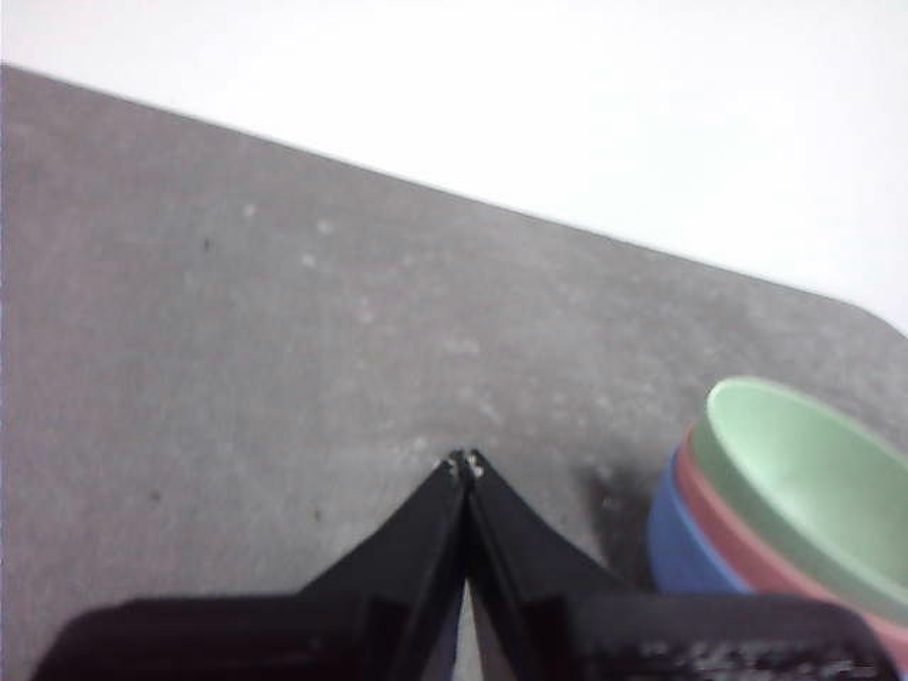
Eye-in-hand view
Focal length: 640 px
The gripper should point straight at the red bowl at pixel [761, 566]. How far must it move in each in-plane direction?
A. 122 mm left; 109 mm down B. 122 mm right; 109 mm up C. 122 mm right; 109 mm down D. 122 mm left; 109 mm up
C
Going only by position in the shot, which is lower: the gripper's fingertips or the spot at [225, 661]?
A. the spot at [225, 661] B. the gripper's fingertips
A
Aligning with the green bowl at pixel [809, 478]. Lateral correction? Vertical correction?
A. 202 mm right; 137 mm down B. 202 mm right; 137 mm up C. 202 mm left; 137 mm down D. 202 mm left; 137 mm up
A
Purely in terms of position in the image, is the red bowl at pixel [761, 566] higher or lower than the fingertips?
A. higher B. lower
B
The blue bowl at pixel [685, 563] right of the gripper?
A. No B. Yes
B
